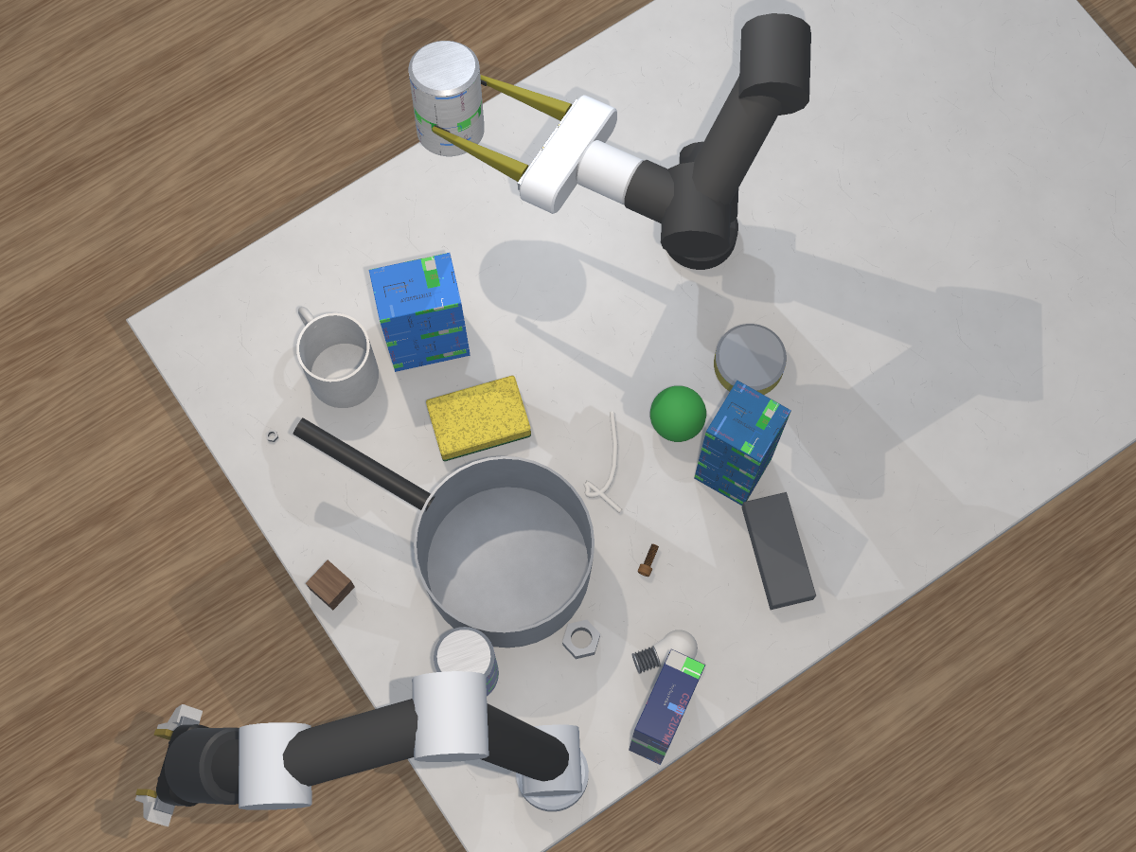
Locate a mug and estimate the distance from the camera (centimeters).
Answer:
[337, 358], 207.8 centimeters

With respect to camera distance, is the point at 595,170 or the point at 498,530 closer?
the point at 595,170

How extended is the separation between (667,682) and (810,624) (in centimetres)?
27.6

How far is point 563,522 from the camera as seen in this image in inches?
79.41

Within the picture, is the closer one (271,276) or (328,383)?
(328,383)

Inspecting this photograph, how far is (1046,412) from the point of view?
2.060 meters

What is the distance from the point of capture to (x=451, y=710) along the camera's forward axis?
139.8 centimetres

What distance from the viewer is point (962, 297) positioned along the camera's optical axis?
2104 millimetres

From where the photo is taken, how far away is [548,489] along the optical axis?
1995 mm

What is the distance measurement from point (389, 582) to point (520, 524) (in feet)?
0.547

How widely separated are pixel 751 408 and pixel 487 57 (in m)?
1.365

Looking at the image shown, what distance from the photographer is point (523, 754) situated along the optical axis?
1588mm

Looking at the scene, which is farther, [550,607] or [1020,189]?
[1020,189]

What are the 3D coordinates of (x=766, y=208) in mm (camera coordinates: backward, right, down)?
(-2139, 247, -271)

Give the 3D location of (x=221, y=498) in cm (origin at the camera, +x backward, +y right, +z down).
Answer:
(-278.4, -56.2, 11.8)

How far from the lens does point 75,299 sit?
2887 millimetres

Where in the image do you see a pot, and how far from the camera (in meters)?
(491, 541), 2.010 meters

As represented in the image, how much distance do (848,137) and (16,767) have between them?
1582 millimetres

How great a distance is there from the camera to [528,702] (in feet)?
6.427
